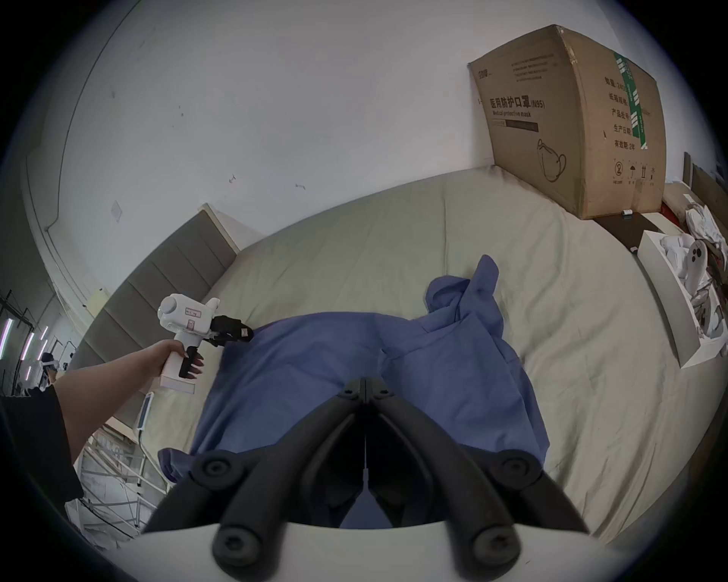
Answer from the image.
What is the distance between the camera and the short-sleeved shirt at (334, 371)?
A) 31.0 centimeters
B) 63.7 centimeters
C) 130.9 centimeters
A
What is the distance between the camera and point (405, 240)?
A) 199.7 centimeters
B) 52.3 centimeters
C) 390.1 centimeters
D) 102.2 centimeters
B
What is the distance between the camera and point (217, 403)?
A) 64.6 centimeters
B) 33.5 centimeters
B
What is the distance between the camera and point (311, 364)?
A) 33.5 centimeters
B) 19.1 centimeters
A
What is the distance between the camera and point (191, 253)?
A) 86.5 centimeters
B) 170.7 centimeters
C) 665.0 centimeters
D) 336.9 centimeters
A
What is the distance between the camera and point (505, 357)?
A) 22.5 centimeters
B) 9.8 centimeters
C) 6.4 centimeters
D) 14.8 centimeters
A
